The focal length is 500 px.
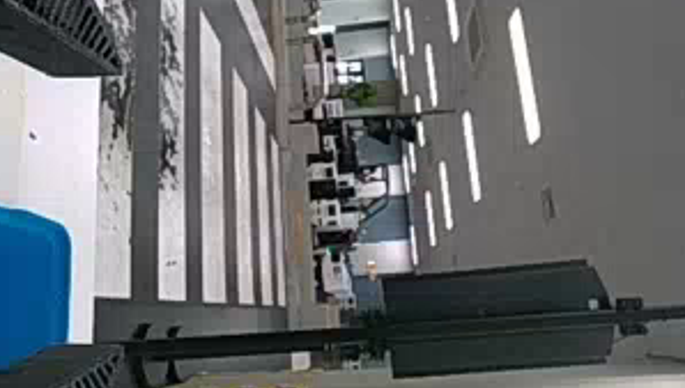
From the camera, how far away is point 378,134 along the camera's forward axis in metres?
7.278

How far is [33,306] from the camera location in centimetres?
44.4

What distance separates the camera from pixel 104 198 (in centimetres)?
212.1

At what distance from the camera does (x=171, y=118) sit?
300.7 cm

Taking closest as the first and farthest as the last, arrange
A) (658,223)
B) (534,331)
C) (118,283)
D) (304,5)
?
(534,331)
(118,283)
(658,223)
(304,5)

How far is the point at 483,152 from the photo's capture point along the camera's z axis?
647.9 centimetres

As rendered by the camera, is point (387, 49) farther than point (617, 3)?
Yes

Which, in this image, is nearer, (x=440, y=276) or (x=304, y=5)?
(x=440, y=276)

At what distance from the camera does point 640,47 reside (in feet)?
9.661

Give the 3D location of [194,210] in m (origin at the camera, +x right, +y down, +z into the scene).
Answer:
(-1.000, 0.108, 3.289)

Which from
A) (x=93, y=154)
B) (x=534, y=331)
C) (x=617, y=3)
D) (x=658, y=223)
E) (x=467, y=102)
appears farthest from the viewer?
(x=467, y=102)

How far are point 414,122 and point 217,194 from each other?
4146 mm

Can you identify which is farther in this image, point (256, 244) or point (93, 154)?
point (256, 244)

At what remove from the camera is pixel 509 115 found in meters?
5.349

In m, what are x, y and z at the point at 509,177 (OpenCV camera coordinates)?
(1.761, -0.169, 5.478)

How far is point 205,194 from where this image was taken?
11.628 ft

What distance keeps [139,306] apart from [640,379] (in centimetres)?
228.7

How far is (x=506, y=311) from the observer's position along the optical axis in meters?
1.654

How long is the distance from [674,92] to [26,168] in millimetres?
2979

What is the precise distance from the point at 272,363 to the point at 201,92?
9.948 ft

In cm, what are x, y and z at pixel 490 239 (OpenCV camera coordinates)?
(183.4, 57.7, 638.1)

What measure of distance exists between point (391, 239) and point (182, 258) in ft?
21.475

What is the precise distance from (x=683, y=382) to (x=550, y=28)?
2.883m
